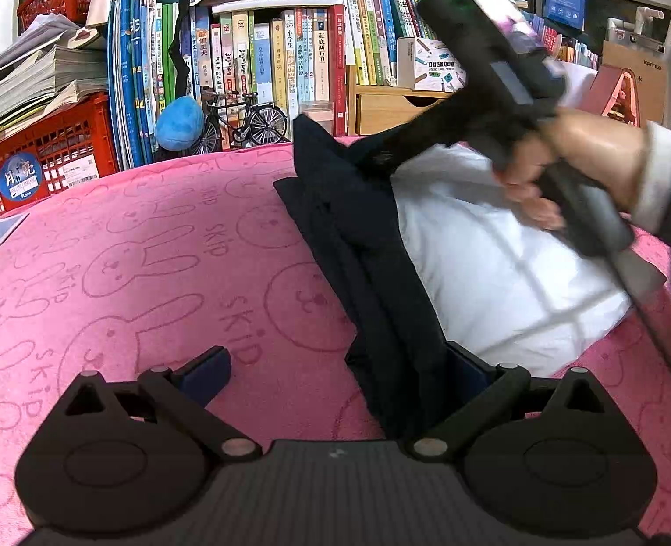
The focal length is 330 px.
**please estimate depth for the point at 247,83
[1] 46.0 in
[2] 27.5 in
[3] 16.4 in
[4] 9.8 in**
3

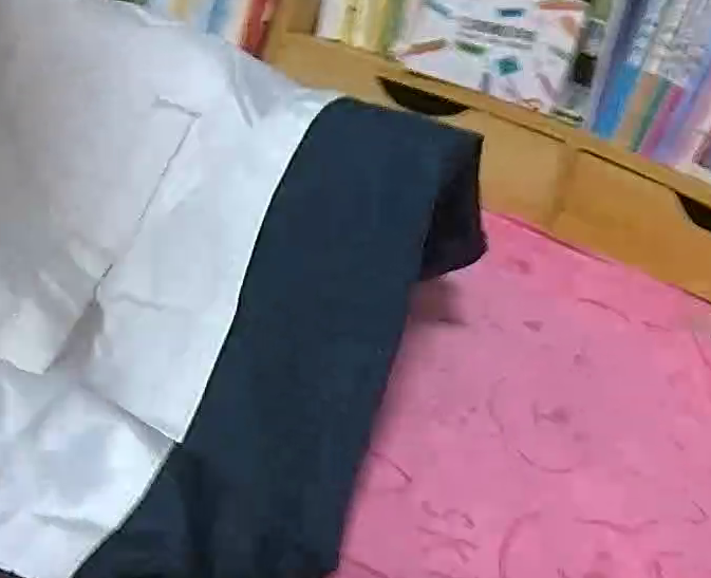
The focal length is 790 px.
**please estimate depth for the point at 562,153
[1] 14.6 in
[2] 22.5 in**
2

